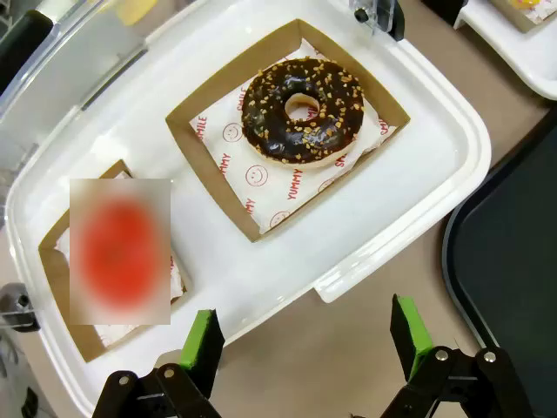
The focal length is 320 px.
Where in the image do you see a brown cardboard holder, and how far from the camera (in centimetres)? (63,266), 27 centimeters
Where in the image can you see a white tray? (418,166)
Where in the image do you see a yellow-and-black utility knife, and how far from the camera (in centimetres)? This photo doesn't show any yellow-and-black utility knife.
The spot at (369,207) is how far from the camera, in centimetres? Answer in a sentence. The distance between the lens and the spot at (369,207) is 23 centimeters.
